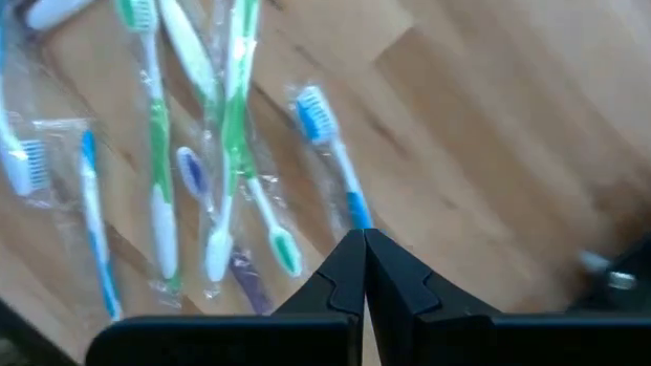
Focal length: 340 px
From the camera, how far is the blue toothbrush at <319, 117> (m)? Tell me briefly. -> In this image, the depth of the blue toothbrush at <319, 117> is roughly 0.197 m.
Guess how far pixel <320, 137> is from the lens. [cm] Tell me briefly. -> The estimated depth of pixel <320, 137> from the camera is 20.2 cm.
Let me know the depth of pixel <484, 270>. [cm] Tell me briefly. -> Seen from the camera, pixel <484, 270> lies at a depth of 21.7 cm.
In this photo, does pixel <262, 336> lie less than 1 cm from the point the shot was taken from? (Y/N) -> N
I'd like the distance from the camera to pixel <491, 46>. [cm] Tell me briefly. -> Seen from the camera, pixel <491, 46> lies at a depth of 19.0 cm.
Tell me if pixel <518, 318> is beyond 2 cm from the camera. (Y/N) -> Y
